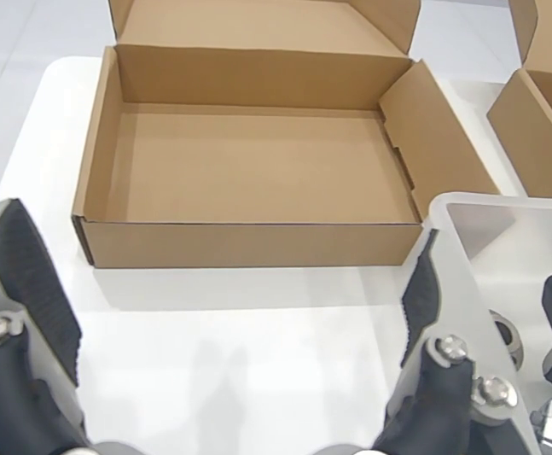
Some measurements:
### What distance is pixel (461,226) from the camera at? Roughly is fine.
Maybe 32 centimetres.

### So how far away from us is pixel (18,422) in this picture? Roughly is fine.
Estimated at 7 centimetres.

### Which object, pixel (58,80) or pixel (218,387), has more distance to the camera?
Pixel (58,80) is further away.

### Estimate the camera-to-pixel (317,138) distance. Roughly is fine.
Its depth is about 44 centimetres.

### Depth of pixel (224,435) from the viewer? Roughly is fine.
Its depth is about 27 centimetres.

